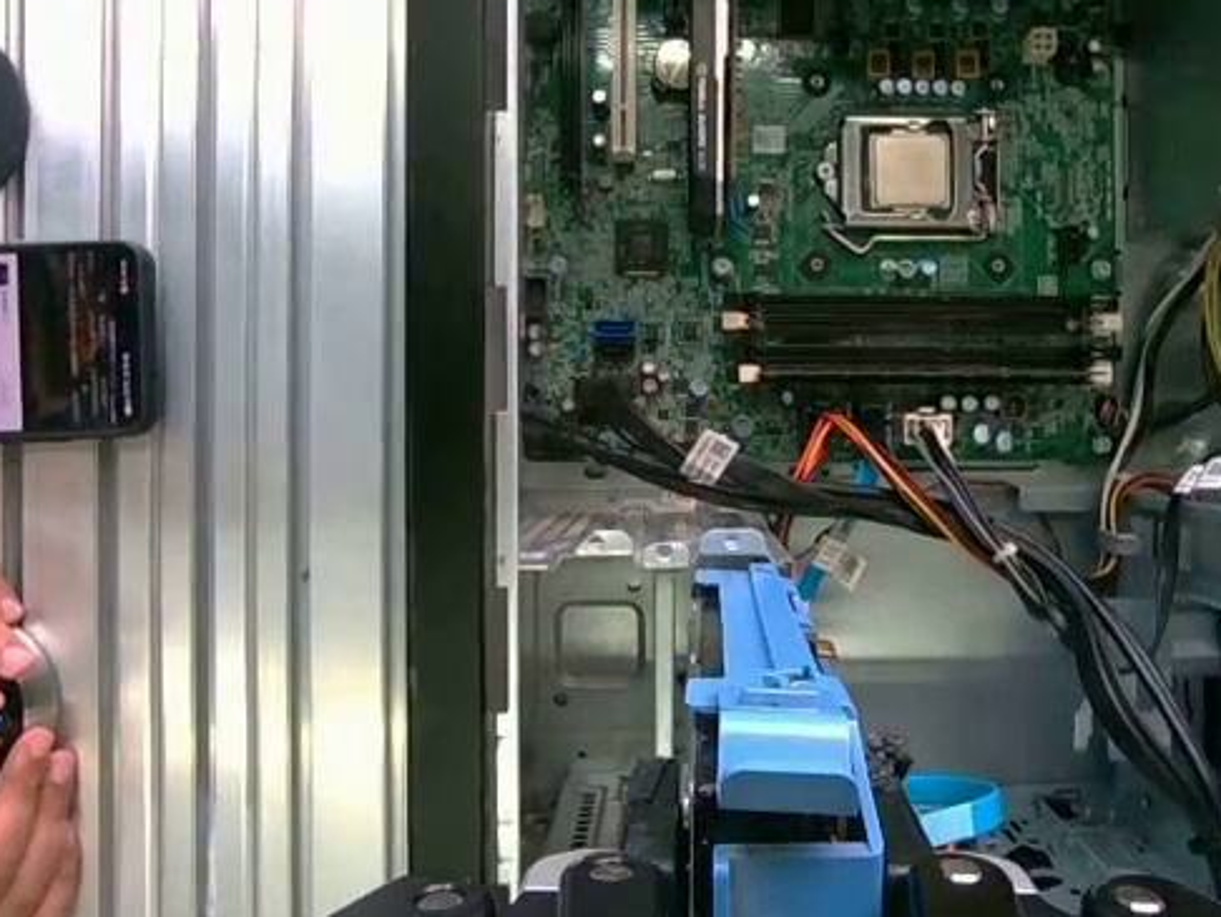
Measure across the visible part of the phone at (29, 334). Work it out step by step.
Real span ≈ 7.8 cm
Opposite edges: (27, 243), (33, 437)
Apparent span = √((33 − 27)² + (437 − 243)²) = 194 px
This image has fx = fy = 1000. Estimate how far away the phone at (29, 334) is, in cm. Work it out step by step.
Distance = focal length × real span / apparent span = 1000 × 7.8 / 194 = 40.2 cm
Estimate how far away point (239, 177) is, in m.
0.414
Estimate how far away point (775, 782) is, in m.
0.125
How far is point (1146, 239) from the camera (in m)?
0.413
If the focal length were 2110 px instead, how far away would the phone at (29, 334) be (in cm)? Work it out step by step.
Distance = focal length × real span / apparent span = 2110 × 7.8 / 194 = 84.8 cm
